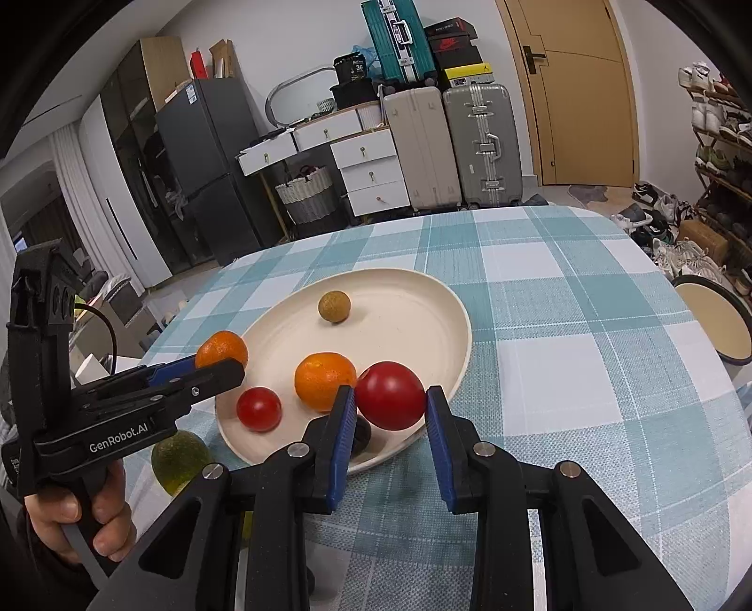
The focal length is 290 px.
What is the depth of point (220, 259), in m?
2.03
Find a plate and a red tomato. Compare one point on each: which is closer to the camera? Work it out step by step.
Plate: at (405, 317), depth ≈ 24.3 cm
Red tomato: at (390, 395), depth ≈ 11.5 cm
Compare the depths: 11.5 < 24.3
Closer: red tomato
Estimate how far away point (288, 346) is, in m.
0.26
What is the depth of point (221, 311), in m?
0.38
